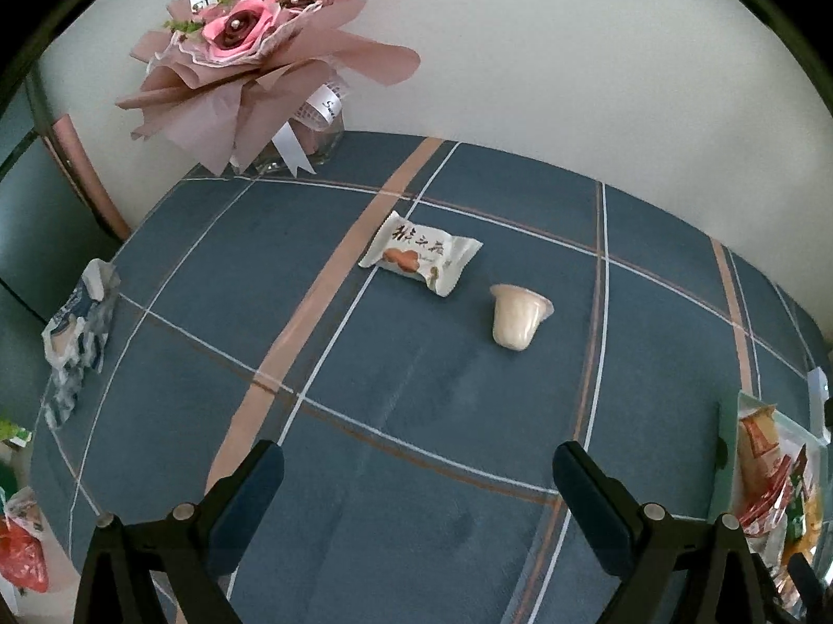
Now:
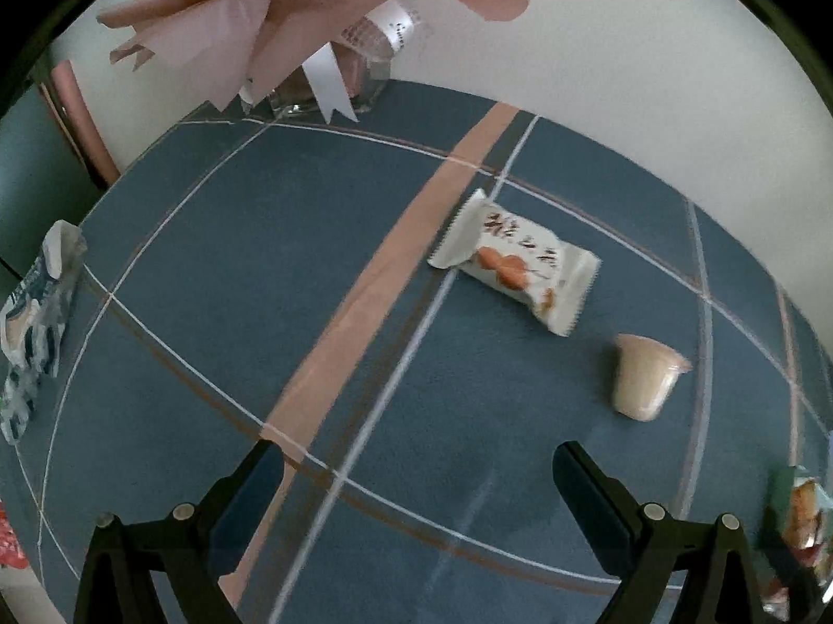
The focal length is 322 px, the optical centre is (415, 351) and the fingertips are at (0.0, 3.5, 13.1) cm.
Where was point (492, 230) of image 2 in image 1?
[397, 237]
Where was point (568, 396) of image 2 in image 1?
[458, 335]
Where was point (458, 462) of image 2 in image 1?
[377, 380]
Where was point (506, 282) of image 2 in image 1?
[405, 268]
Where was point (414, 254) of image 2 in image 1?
[352, 258]
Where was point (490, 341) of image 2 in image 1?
[398, 306]
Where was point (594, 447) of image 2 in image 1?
[480, 369]
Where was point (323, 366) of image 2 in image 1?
[295, 331]
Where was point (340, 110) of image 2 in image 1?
[302, 167]
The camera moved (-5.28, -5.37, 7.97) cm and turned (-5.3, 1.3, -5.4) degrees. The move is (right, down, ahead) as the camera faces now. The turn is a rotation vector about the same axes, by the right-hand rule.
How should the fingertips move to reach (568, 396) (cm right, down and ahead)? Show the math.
In image 1: (458, 335)
Lens distortion: too large to triangulate
Estimated depth ≈ 15.3 cm
Right of the camera ≈ 8.0 cm
Down from the camera ≈ 2.3 cm
From the fingertips = (right, down, depth) − fingertips = (8.0, 2.3, 15.3) − (0.0, 3.5, 13.1) = (8.0, -1.2, 2.2) cm
Would closing now pinch that exact spot? no
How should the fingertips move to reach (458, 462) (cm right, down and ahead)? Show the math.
In image 1: (377, 380)
Lens distortion: small
With the camera's turn undone = (377, 380) rotated by (5.3, -1.3, 5.4) degrees = (369, 346)
Shift in y = 346 − 462 = -116 px
Pixels from centre = 346 − 351 = -5 px
Depth = (focal length × move down − pixels from centre × move ahead) ÷ shift = (322 × (-5.37) − (-5) × 7.97) ÷ (-116) = (-1729.14 − (-39.85)) ÷ (-116) = -1689.29 ÷ (-116) = 14.6 cm
Right of the camera ≈ 2.0 cm
Down from the camera ≈ 5.3 cm
From the fingertips = (right, down, depth) − fingertips = (2.0, 5.3, 14.6) − (0.0, 3.5, 13.1) = (2.0, 1.8, 1.5) cm
Would closing now pinch that exact spot? no
